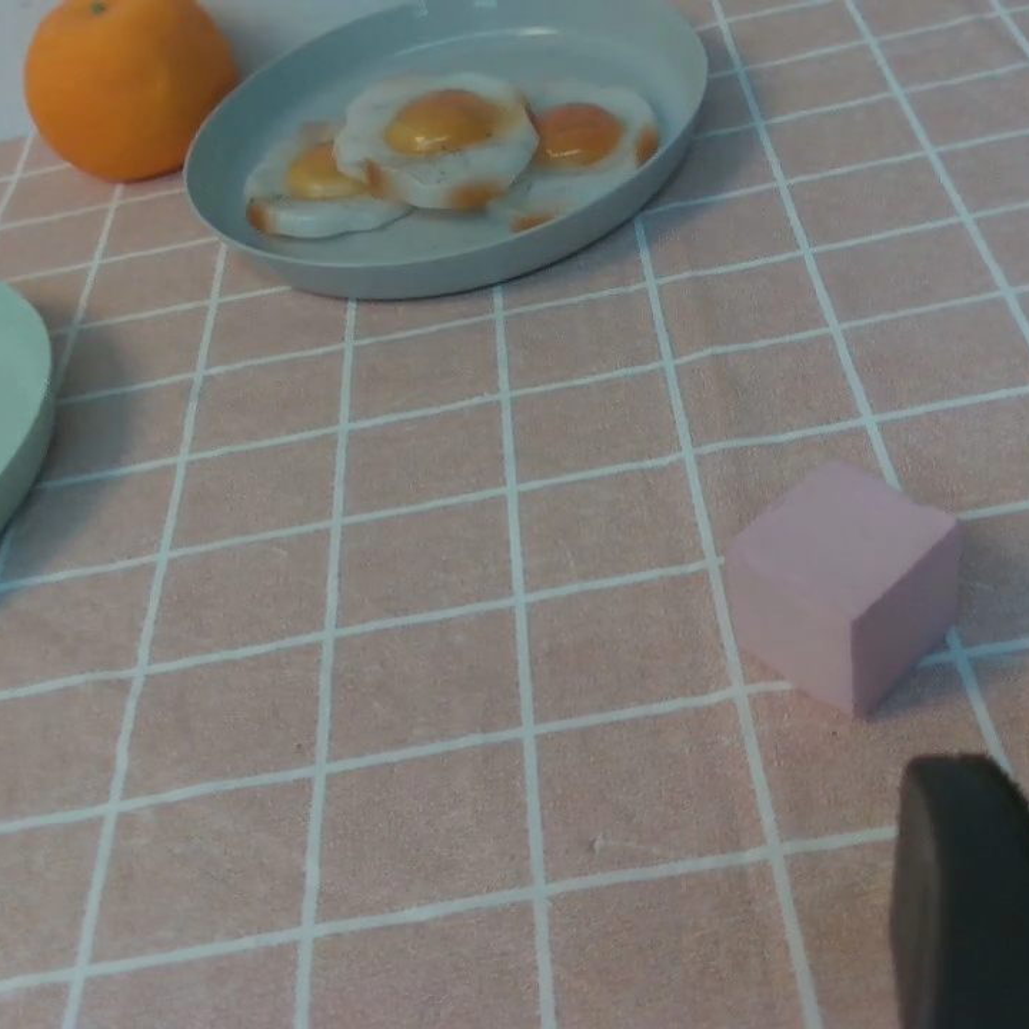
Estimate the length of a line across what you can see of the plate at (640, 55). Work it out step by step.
Actual span ≈ 18.3 cm
Edge pixels: (192, 150), (688, 150)
Span in pixels = 688 - 192 = 496 px
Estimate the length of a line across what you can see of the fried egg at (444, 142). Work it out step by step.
Actual span ≈ 7.3 cm
Edge pixels: (335, 142), (536, 142)
Span in pixels = 536 - 335 = 201 px
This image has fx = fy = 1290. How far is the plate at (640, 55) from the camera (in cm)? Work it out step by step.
Distance = focal length * actual span / span in pixels = 1290 * 18.3 / 496 = 47.6 cm
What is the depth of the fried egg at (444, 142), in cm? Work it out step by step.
Distance = focal length * actual span / span in pixels = 1290 * 7.3 / 201 = 46.9 cm
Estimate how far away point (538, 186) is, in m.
0.442
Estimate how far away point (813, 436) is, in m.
0.340
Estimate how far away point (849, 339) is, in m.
0.366
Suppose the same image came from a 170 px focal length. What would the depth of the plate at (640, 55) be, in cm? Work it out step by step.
Distance = focal length * actual span / span in pixels = 170 * 18.3 / 496 = 6.3 cm
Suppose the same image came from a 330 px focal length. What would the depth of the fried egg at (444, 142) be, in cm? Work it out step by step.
Distance = focal length * actual span / span in pixels = 330 * 7.3 / 201 = 12.0 cm
